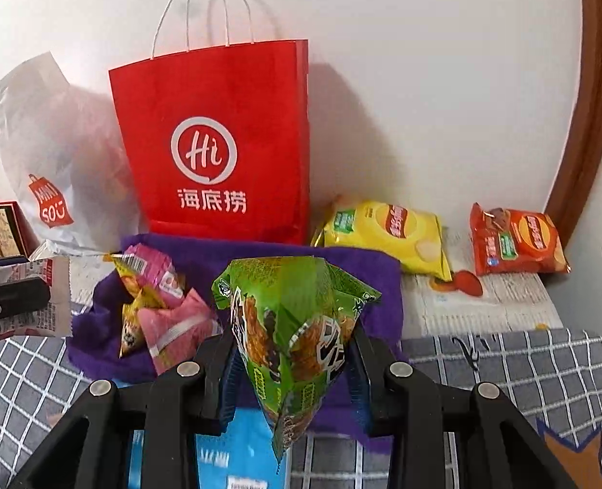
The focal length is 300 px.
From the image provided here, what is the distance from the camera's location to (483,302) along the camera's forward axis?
1.088 ft

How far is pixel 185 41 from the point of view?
1.046 feet

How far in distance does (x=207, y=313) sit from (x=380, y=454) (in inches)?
8.12

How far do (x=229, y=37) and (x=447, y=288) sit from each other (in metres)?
0.441

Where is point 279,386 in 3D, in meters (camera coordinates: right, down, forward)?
(-0.006, 0.039, 0.074)

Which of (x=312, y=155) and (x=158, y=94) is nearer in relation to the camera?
(x=158, y=94)

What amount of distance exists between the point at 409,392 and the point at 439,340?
0.255 m

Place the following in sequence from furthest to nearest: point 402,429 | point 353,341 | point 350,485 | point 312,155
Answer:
point 312,155 → point 350,485 → point 353,341 → point 402,429

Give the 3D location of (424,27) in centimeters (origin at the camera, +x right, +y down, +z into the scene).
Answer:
(16.4, -28.2, 28.8)

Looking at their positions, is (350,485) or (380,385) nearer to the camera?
(380,385)

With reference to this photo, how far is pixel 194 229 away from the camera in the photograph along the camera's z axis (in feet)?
1.259

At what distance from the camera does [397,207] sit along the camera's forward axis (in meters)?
0.414

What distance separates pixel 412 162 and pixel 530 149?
0.724 feet

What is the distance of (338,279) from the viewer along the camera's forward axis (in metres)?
0.104

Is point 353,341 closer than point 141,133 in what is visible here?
Yes

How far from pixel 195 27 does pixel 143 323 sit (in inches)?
14.77

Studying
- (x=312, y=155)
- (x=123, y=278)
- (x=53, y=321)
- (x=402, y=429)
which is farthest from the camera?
(x=312, y=155)

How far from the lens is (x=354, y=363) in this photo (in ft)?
0.280

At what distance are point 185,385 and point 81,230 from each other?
413 millimetres

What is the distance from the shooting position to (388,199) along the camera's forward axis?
0.449 metres

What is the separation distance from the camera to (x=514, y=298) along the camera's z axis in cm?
33.6

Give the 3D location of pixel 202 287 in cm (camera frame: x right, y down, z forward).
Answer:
(-12.1, 5.4, 35.1)

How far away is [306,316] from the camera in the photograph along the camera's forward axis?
0.242 ft
